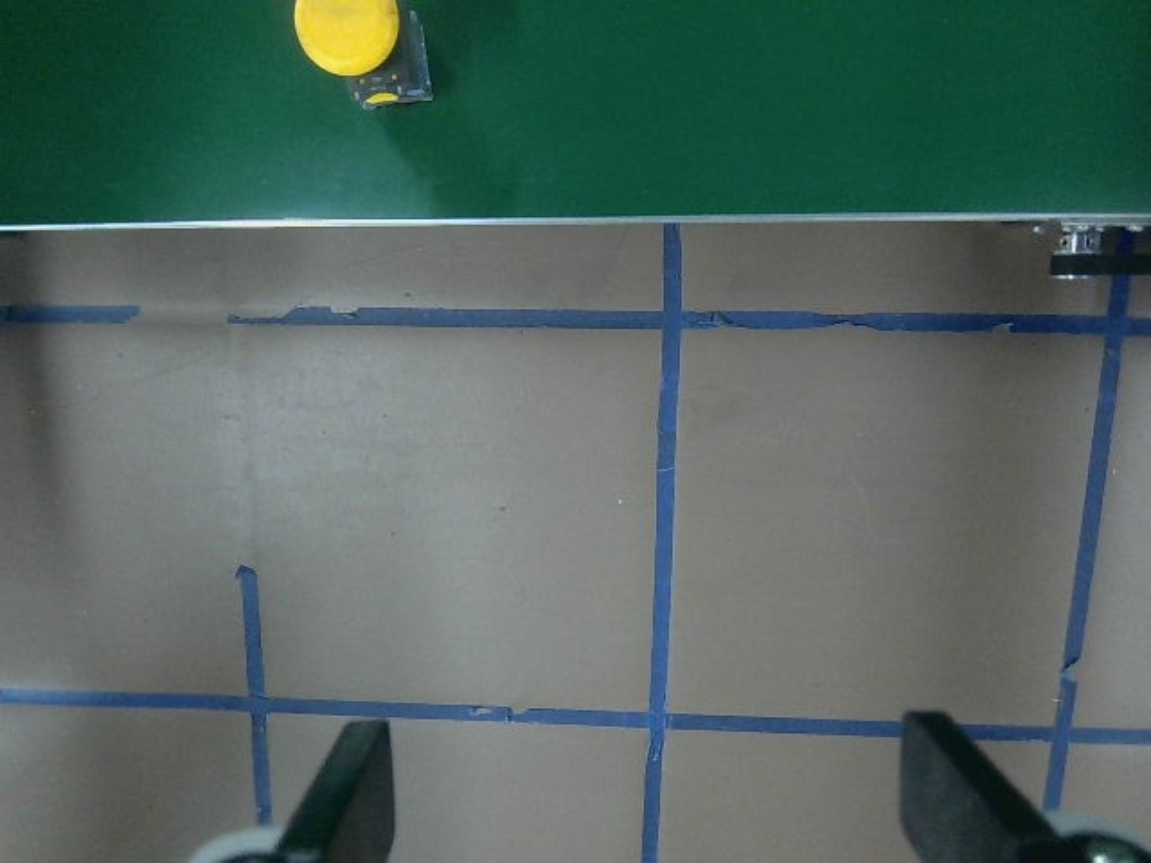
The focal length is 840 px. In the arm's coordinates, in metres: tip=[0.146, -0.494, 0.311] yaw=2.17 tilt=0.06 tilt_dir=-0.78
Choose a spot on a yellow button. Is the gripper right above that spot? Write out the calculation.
Yellow button: pixel (346, 35)
Going straight down, the gripper lands at: (632, 464)
Gap right in the picture ≈ -0.110 m
Gap up in the picture ≈ 0.197 m
Picture right, in the arm's axes = (cos(yaw), sin(yaw)) = (cos(2.17), sin(2.17)) = (-0.564, 0.826)
Picture up, in the arm's axes = (-sin(yaw), cos(yaw)) = (-0.826, -0.564)
Move = gap right × picture right + gap up × picture up = -0.110 × (-0.564, 0.826) + 0.197 × (-0.826, -0.564) = (-0.101, -0.202) m
New position = tip + move = (0.146, -0.494) + (-0.101, -0.202) = (0.045, -0.696) m
Length of the move = √((-0.101)² + (-0.202)²) = 0.226 m
Lined up (within 0.02 m)? 0.226 ≥ 0.02, so no
